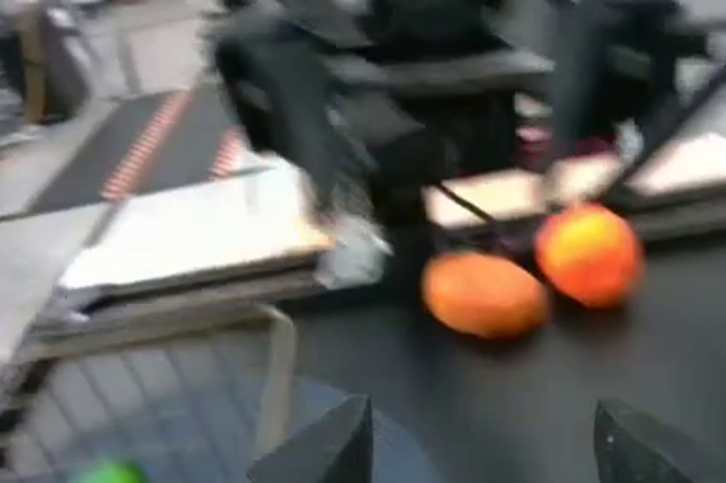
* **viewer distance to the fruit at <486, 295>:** 45.6 cm
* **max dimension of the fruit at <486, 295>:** 10.1 cm
